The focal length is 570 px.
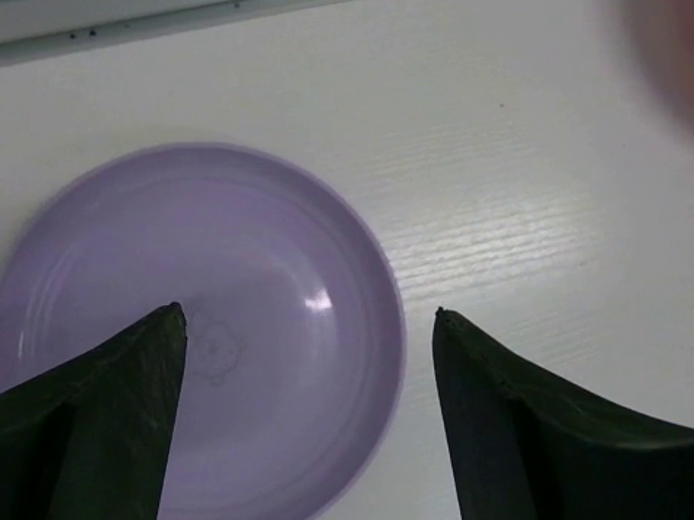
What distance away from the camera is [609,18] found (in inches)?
13.36

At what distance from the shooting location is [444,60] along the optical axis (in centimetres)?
32.1

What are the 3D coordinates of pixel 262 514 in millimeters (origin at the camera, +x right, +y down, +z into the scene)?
(-44, 132, 296)

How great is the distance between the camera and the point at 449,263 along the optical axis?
31.9 centimetres

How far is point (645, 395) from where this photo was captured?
339 millimetres

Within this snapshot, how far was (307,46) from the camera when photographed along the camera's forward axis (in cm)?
30.7

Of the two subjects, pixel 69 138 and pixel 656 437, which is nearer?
pixel 656 437

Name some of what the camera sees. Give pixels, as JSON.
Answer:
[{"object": "lilac plate", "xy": [195, 345]}]

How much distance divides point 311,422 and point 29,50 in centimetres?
24.0

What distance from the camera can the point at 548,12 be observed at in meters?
0.33

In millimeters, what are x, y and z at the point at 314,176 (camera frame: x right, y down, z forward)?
(-17, -45, 306)

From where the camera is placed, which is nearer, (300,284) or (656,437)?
(656,437)

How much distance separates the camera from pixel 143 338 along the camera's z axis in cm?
11.5

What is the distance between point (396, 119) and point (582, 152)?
11.3cm

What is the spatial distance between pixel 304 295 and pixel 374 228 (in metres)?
0.05

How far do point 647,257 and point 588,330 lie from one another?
0.06 meters

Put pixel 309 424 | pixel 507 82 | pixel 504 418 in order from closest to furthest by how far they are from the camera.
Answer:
pixel 504 418 → pixel 309 424 → pixel 507 82

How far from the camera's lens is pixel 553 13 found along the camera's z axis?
333 mm
